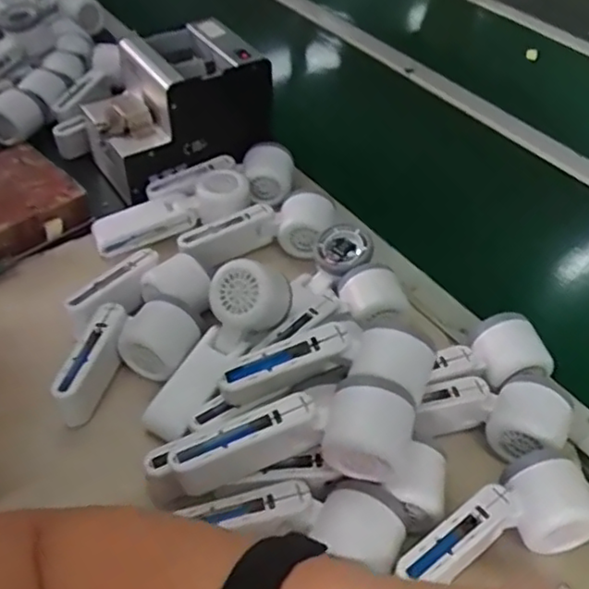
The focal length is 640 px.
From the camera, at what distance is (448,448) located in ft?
1.708

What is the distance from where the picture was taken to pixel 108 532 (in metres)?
0.311

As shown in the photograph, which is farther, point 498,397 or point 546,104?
point 546,104

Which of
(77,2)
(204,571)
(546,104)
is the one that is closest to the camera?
(204,571)

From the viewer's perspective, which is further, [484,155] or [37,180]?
[484,155]

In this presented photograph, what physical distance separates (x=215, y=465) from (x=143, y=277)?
20.4 centimetres

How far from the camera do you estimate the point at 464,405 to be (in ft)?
1.662

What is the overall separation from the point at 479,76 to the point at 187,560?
4.531ft

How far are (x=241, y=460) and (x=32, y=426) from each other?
0.178 metres

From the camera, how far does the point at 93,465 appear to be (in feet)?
1.703

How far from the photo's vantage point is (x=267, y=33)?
1.498 m

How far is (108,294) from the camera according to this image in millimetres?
554

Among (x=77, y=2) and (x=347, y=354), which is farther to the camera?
(x=77, y=2)

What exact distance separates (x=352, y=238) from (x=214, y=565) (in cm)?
37.2

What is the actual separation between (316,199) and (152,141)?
0.173m

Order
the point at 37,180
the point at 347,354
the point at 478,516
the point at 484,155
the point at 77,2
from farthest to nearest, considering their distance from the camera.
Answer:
the point at 484,155 → the point at 77,2 → the point at 37,180 → the point at 347,354 → the point at 478,516

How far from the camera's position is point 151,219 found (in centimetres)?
64.1

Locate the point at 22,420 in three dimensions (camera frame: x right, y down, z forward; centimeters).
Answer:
(-20.7, 9.5, 50.2)

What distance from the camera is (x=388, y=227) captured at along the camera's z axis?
102.4 centimetres

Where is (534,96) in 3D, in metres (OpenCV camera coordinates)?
(0.550, -0.453, 1.434)

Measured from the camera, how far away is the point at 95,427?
514 mm

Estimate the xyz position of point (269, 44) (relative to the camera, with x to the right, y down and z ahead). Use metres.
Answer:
(-0.060, -0.604, 1.533)

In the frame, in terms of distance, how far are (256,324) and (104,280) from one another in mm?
138
